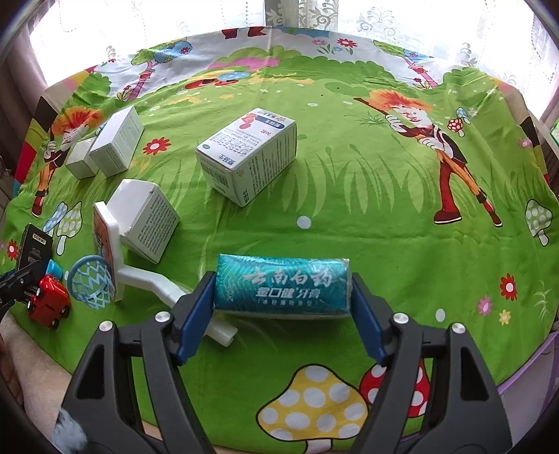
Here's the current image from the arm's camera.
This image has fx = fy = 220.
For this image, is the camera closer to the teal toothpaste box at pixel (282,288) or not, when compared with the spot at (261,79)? yes
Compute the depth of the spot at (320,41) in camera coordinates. roughly 34.4 cm
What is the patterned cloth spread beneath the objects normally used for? It is normally used to cover and protect a table.
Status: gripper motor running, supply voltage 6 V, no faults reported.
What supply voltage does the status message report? 6 V
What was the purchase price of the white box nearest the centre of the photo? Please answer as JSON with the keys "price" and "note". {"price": null, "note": "The price cannot be determined from the photo."}
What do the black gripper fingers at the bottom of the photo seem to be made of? Black plastic
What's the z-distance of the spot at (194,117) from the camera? roughly 23.3 cm
